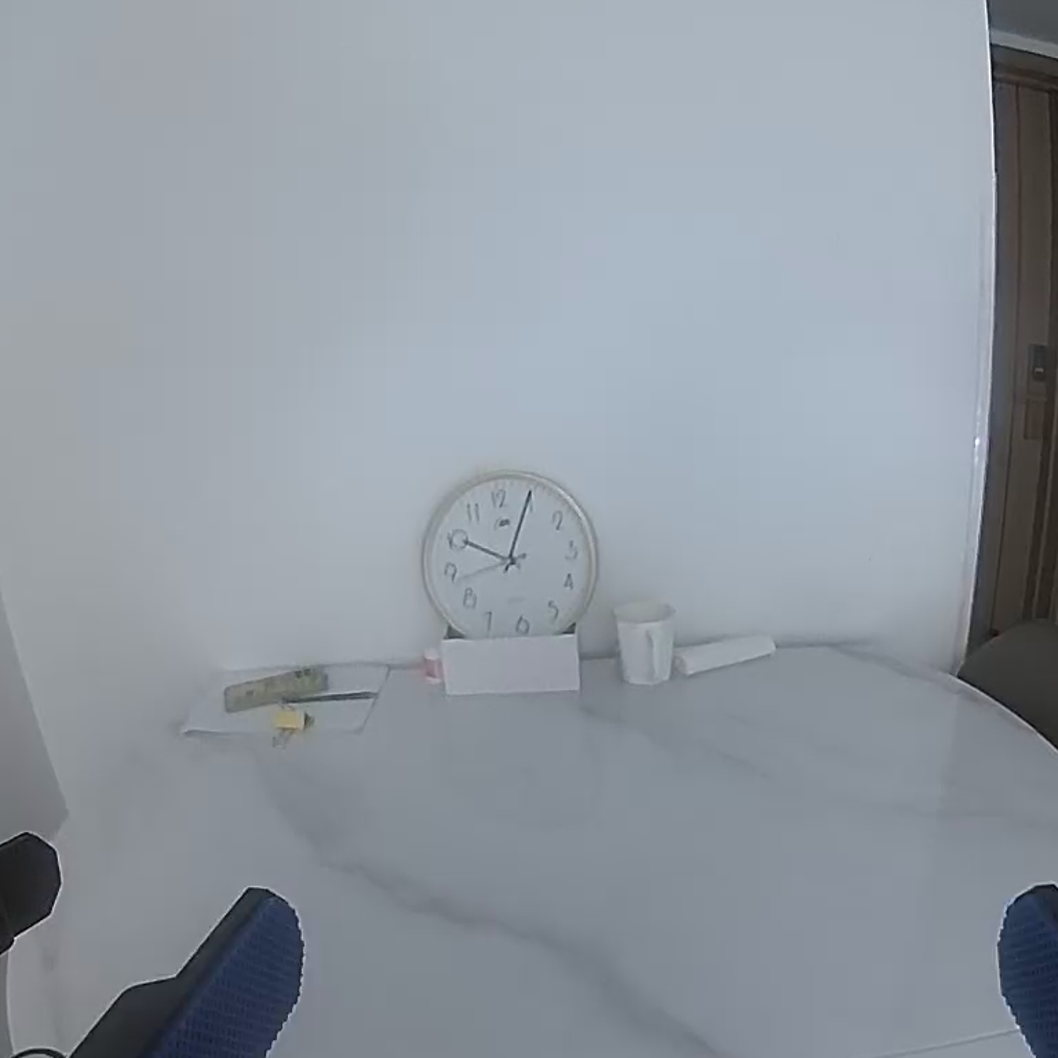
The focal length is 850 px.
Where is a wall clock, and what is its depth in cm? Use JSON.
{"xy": [509, 555], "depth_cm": 119.2}
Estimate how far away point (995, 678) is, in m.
1.171
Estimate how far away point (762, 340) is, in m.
1.141
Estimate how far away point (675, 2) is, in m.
0.930
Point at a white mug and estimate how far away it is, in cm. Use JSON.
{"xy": [646, 624], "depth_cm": 115.9}
